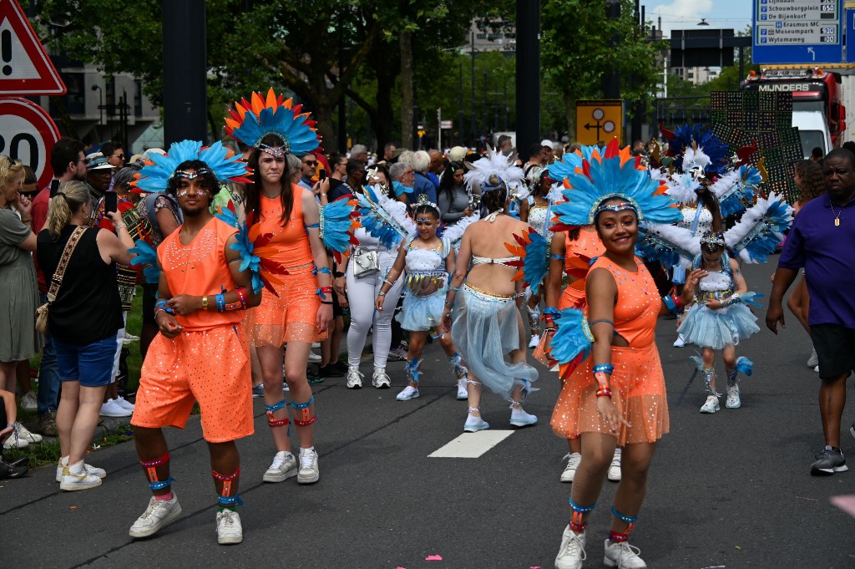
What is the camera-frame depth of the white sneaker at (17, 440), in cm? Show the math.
Opposite edges: (3, 443), (29, 443)
Real span parallel to the image plane ≈ 17.9 cm
Span in the image = 29 - 3 = 26 px
Focal length ≈ 1200 px
Depth = focal length · real span / span in the image = 1200 · 17.9 / 26 = 826.2 cm
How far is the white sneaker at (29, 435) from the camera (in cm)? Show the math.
Opposite edges: (14, 424), (41, 441)
Real span parallel to the image plane ≈ 22.5 cm
Span in the image = √((41 - 14)² + (441 - 424)²) = 32 px
Depth = focal length · real span / span in the image = 1200 · 22.5 / 32 = 843.8 cm
